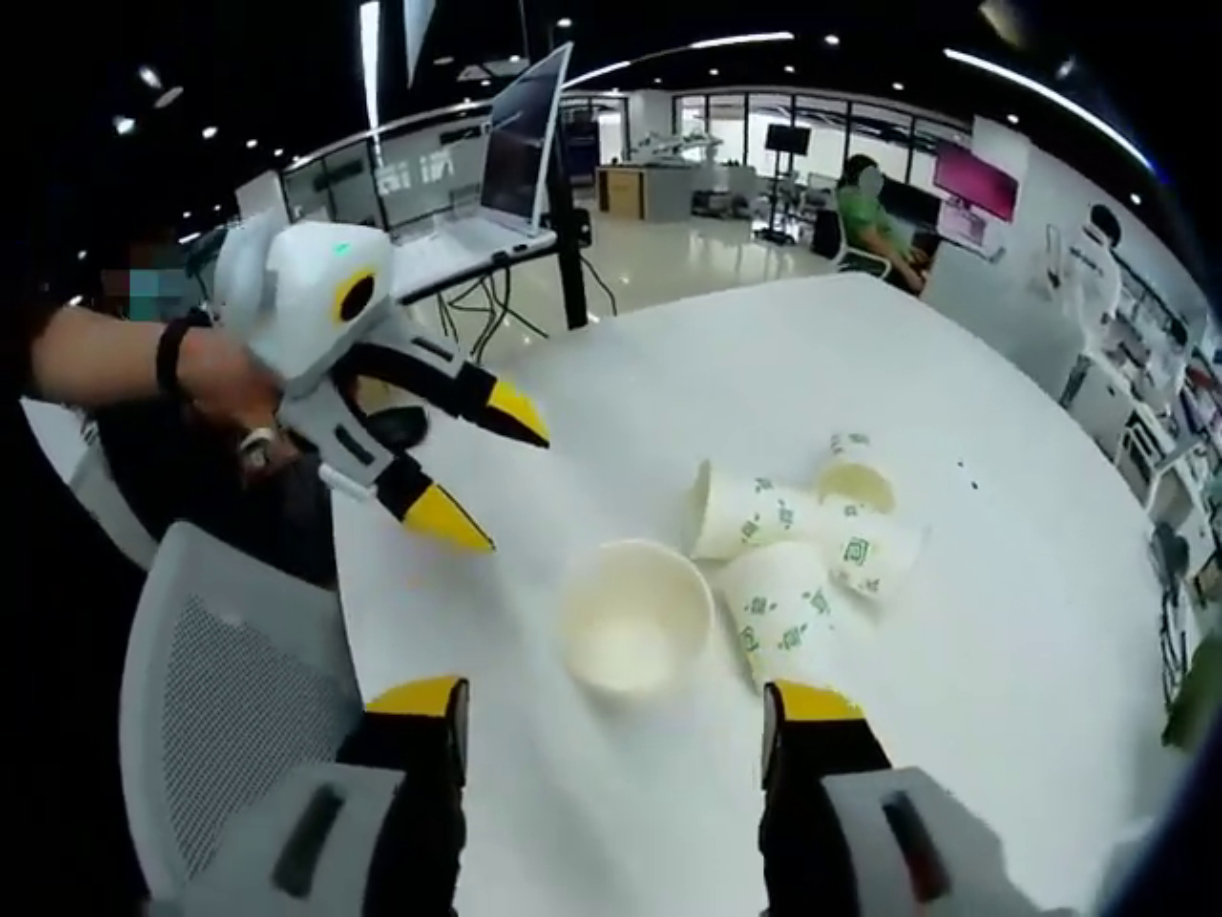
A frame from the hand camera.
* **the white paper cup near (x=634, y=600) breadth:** 6.7 cm
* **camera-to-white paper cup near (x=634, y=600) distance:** 18.5 cm
